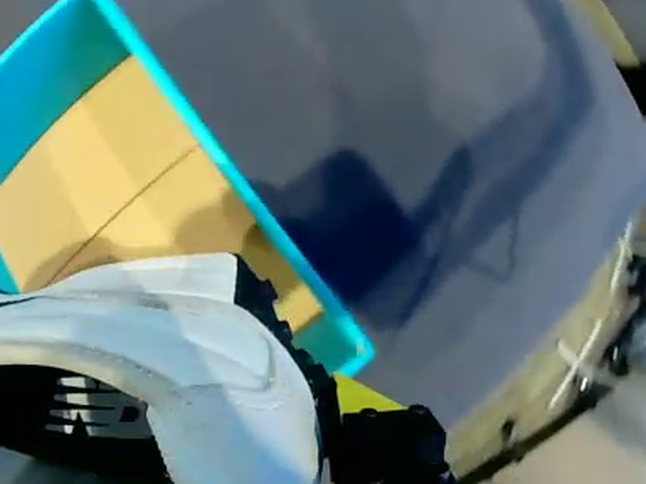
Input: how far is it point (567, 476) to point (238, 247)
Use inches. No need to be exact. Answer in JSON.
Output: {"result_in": 62}
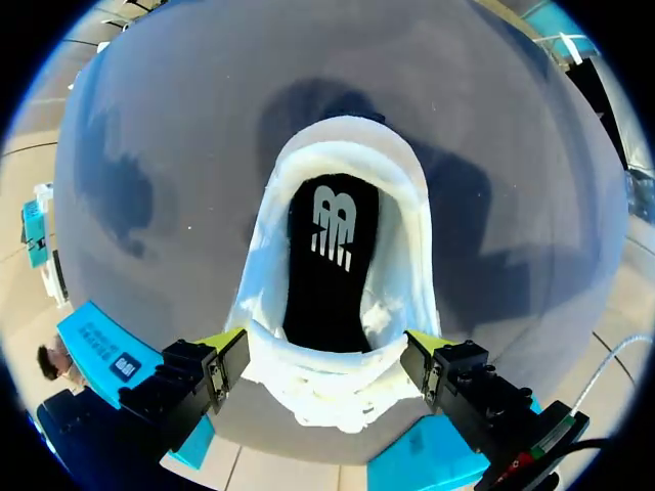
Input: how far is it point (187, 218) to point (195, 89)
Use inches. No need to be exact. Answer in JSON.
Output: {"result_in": 6}
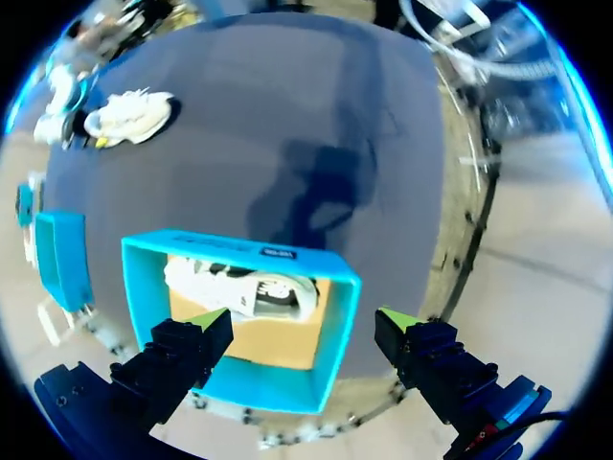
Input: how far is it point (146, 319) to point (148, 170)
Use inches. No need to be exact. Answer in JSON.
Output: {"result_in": 13}
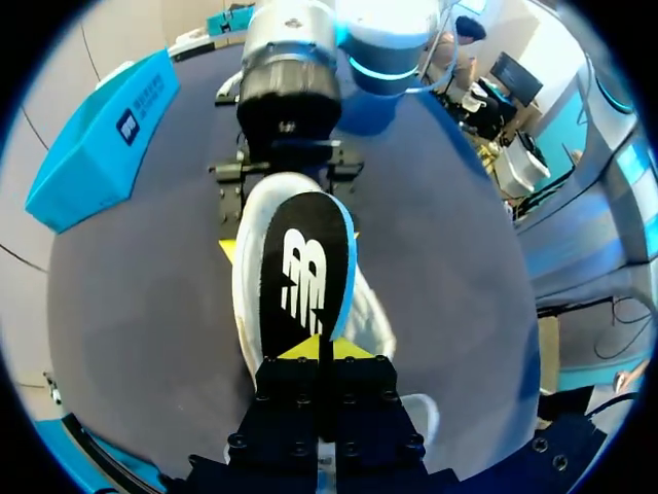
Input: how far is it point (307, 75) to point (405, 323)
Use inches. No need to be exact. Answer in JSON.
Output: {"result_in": 9}
